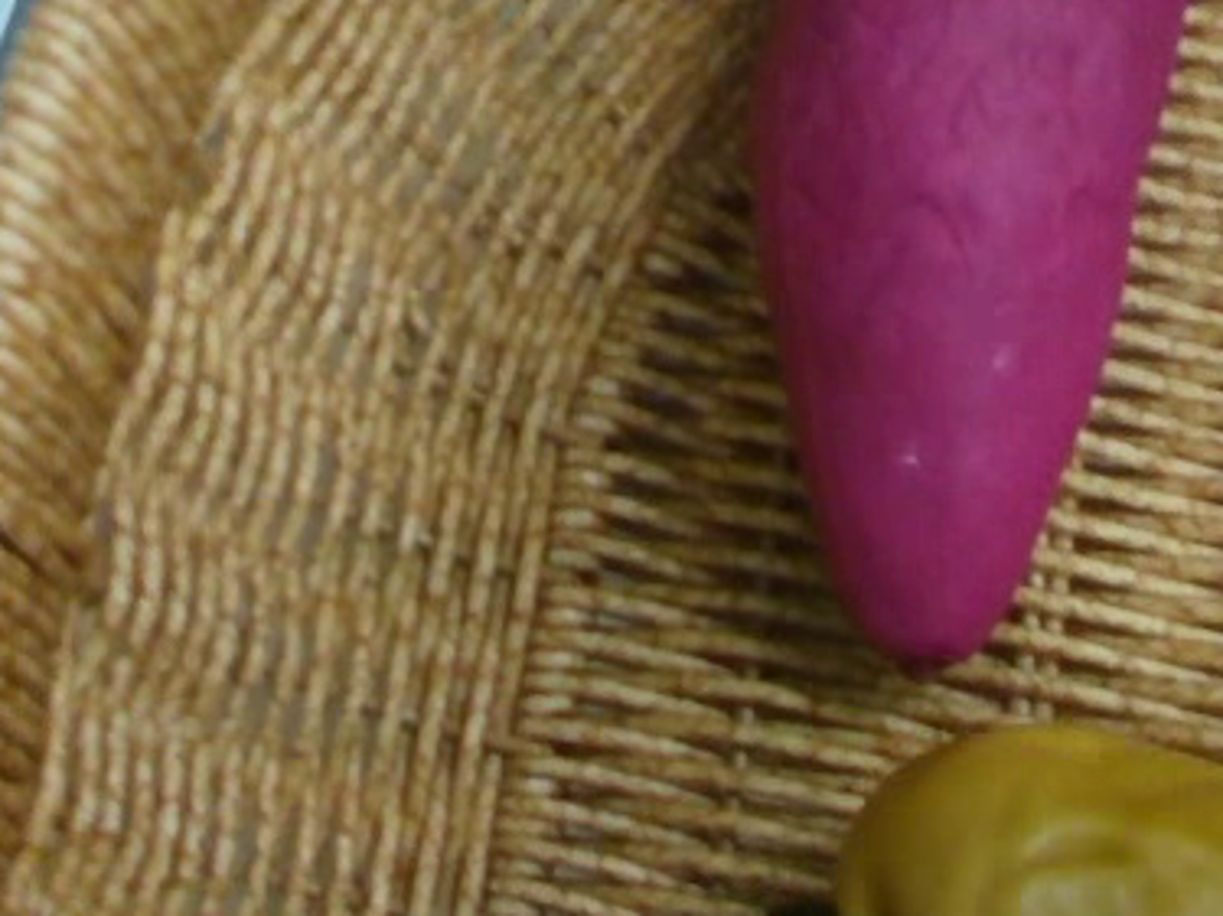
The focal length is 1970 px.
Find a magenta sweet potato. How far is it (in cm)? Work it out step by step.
Position in the image: (970, 236)
Edge pixels: (757, 203), (1120, 284)
Span in pixels = √((1120 - 757)² + (284 - 203)²) = 372 px
Real span ≈ 4.1 cm
Depth = focal length · real span / span in pixels = 1970 · 4.1 / 372 = 21.7 cm
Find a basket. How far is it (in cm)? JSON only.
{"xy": [203, 689], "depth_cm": 21.1}
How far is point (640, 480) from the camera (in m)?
0.244
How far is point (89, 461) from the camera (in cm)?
19.5
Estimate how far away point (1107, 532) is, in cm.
23.8
